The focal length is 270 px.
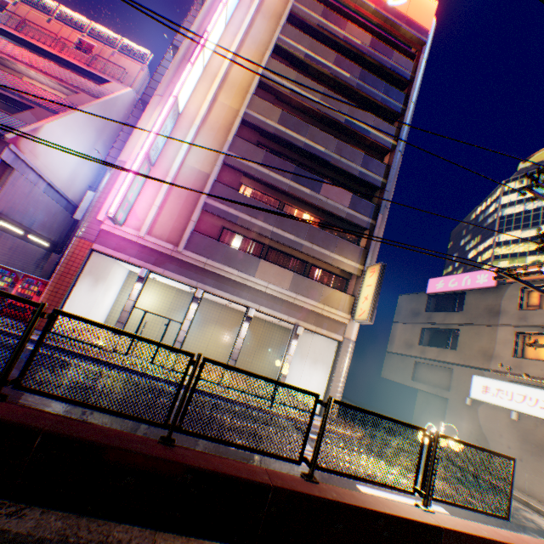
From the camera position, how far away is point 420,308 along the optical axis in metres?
25.0

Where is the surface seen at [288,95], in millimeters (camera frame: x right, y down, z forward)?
(1062, -11297, 17422)

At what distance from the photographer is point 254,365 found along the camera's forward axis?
21547mm

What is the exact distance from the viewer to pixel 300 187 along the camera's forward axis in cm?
1642

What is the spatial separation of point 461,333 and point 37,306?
953 inches

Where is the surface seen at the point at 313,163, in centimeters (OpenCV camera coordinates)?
(280, -737, 1850)

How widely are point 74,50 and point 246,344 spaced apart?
26051 millimetres

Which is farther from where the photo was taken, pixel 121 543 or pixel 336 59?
pixel 336 59

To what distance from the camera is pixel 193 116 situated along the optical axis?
15562 millimetres

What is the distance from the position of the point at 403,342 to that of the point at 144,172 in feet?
81.5

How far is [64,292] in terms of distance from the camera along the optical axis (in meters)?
12.5

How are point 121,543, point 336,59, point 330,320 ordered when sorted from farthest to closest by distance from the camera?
point 336,59 > point 330,320 > point 121,543

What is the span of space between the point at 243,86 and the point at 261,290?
41.3 feet

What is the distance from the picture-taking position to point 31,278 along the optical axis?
506 inches

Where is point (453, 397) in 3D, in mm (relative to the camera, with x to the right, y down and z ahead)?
(12656, 8743, 18969)

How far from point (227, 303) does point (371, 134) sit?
1544cm

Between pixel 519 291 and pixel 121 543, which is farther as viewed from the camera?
pixel 519 291

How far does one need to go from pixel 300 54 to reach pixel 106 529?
23.1 meters

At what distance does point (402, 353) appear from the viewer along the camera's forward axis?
24953 mm

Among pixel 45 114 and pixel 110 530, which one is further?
pixel 45 114

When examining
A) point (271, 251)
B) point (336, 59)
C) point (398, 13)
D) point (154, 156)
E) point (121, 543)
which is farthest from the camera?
point (398, 13)

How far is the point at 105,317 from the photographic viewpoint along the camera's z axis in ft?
63.0

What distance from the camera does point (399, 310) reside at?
27.4 metres
